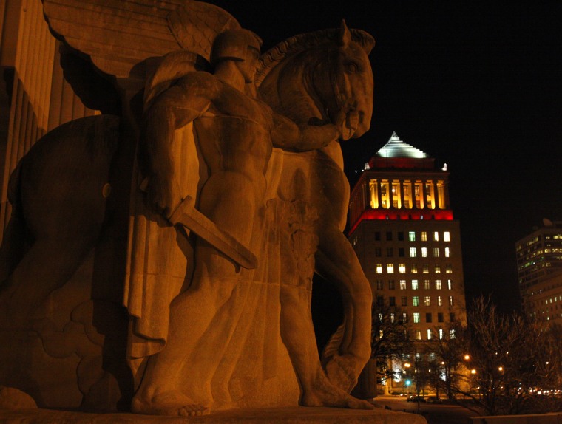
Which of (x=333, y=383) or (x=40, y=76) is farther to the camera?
(x=40, y=76)

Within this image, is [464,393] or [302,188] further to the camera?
[464,393]

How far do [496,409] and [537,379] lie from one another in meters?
2.27

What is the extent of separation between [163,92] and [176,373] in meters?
2.05

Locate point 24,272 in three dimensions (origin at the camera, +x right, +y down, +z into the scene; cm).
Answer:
(-197, 47, 471)

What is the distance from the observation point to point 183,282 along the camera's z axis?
4512 millimetres

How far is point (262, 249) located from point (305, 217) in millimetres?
554

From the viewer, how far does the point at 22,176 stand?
511cm

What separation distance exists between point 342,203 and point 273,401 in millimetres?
1908

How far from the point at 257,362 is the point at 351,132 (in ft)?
7.74

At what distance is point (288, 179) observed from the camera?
5512mm

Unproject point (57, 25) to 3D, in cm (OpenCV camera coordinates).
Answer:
(-200, -167, 549)

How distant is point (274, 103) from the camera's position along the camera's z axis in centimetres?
592

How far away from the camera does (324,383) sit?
16.4 ft

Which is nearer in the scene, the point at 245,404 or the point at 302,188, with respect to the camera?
the point at 245,404

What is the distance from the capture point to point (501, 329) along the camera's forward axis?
3203 centimetres

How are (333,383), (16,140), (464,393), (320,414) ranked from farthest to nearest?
(464,393)
(16,140)
(333,383)
(320,414)

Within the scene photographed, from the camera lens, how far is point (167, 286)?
4.31 metres

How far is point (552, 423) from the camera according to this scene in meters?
17.8

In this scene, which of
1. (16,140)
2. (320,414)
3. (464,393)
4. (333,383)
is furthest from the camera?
(464,393)

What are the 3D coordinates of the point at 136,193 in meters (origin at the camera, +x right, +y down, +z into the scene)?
(-1.05, -0.14, 4.46)

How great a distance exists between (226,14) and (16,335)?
11.2 feet

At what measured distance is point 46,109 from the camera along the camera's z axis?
13492 millimetres
